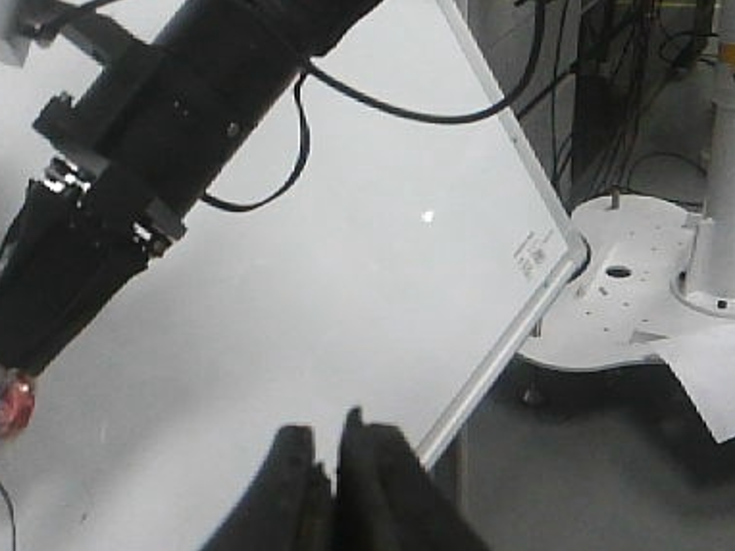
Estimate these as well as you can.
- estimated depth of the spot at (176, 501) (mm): 484
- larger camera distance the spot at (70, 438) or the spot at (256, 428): spot at (256, 428)
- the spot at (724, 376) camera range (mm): 1807
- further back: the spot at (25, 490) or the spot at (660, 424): spot at (660, 424)
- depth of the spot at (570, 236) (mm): 847
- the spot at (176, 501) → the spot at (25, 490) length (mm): 81
